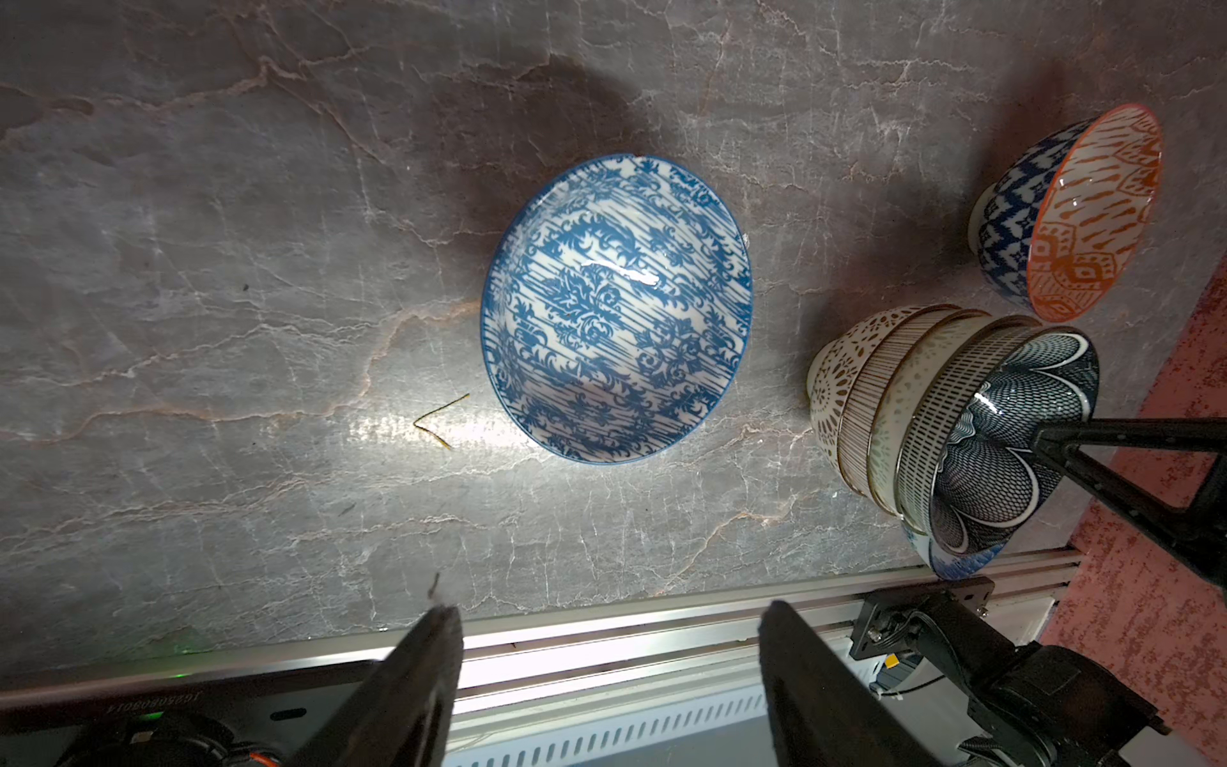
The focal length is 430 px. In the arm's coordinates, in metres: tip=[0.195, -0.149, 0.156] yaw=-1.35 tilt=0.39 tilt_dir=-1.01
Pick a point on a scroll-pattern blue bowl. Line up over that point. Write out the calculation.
Scroll-pattern blue bowl: pixel (617, 308)
Where the gripper would land: (529, 442)
Offset right in the image ≈ 0.057 m
Offset up in the image ≈ 0.038 m
Image right, in the arm's axes = (cos(yaw), sin(yaw)) = (cos(-1.35), sin(-1.35)) = (0.219, -0.976)
Image up, in the arm's axes = (-sin(yaw), cos(yaw)) = (0.976, 0.219)
Move = offset right · image right + offset up · image up = 0.057 · (0.219, -0.976) + 0.038 · (0.976, 0.219) = (0.050, -0.047) m
Goal = tip + move = (0.195, -0.149) + (0.050, -0.047) = (0.245, -0.196) m
Distance to move = √(0.050² + (-0.047)²) = 0.069 m
Lined up before moving (within 0.02 m)? 0.069 ≥ 0.02, so no
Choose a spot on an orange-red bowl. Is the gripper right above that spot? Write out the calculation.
Orange-red bowl: pixel (1088, 213)
Where the gripper would land: (529, 442)
Offset right in the image ≈ 0.399 m
Offset up in the image ≈ 0.082 m
Image right, in the arm's axes = (cos(yaw), sin(yaw)) = (cos(-1.35), sin(-1.35)) = (0.219, -0.976)
Image up, in the arm's axes = (-sin(yaw), cos(yaw)) = (0.976, 0.219)
Move = offset right · image right + offset up · image up = 0.399 · (0.219, -0.976) + 0.082 · (0.976, 0.219) = (0.167, -0.371) m
Goal = tip + move = (0.195, -0.149) + (0.167, -0.371) = (0.362, -0.520) m
Distance to move = √(0.167² + (-0.371)²) = 0.407 m
Lined up (within 0.02 m)? 0.407 ≥ 0.02, so no
